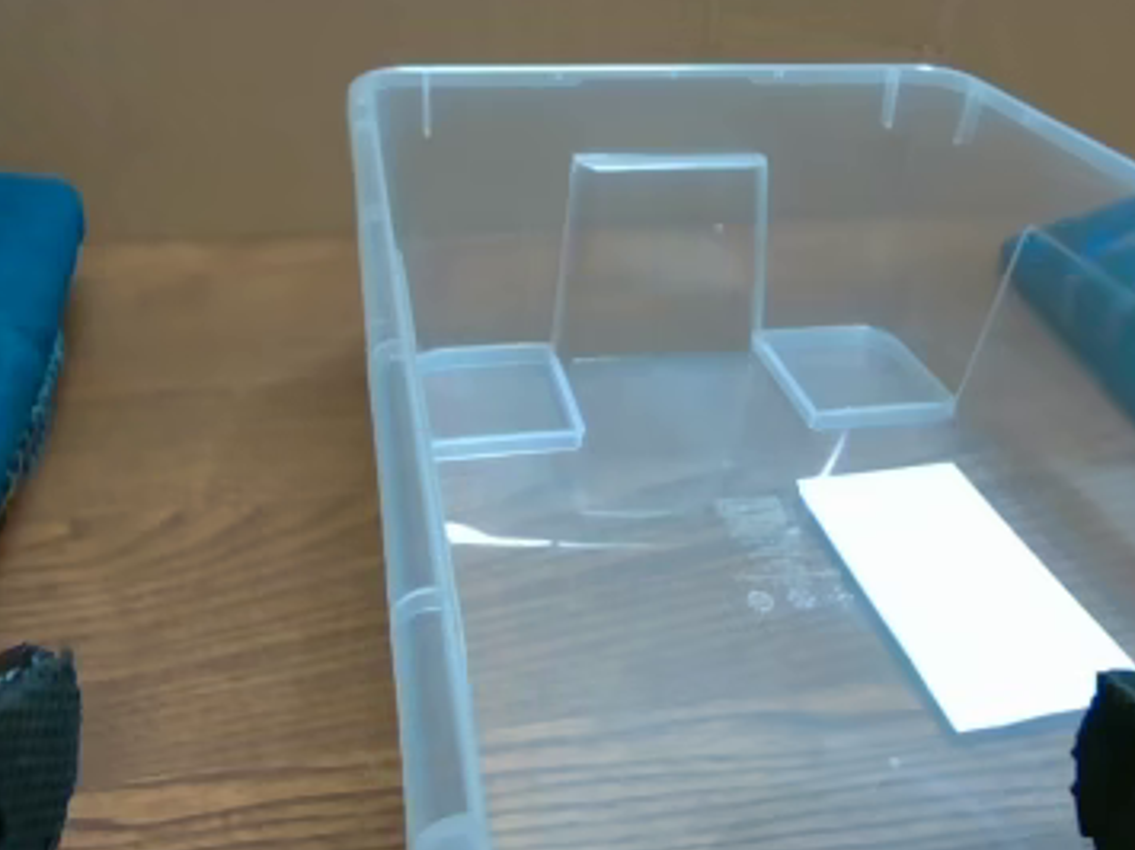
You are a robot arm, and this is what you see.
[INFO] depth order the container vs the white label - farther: the container
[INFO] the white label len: 11.8 cm
